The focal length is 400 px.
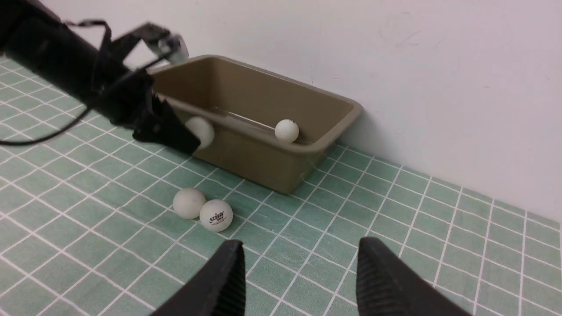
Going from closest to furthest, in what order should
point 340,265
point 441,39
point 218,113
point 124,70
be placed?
1. point 124,70
2. point 340,265
3. point 441,39
4. point 218,113

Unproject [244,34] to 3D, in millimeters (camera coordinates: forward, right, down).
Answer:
(685, -78, -225)

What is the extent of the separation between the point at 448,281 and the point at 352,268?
117 millimetres

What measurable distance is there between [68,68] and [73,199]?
0.702 feet

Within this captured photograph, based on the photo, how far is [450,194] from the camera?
62.2 cm

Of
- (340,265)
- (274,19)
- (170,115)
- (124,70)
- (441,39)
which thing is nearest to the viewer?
(124,70)

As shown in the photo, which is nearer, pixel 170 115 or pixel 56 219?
pixel 170 115

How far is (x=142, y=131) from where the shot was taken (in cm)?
43.0

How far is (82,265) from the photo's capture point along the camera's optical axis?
1.437 ft

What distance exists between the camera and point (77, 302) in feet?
1.324

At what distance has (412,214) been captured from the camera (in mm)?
572

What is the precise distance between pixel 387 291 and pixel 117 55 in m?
0.401

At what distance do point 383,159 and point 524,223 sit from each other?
0.748ft

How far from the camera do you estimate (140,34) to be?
42.2 cm

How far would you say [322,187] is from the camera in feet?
1.962

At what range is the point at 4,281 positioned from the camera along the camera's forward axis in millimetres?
411

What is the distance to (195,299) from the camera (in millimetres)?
83

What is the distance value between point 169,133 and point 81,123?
0.286 m

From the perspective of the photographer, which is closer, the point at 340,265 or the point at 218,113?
the point at 340,265

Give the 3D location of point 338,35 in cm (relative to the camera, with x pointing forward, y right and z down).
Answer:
(61.0, 7.4, -19.9)

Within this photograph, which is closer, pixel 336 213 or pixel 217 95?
pixel 336 213

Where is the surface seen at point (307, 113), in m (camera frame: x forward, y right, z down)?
(0.666, 0.029, -0.087)

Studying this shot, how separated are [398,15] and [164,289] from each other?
0.463 metres
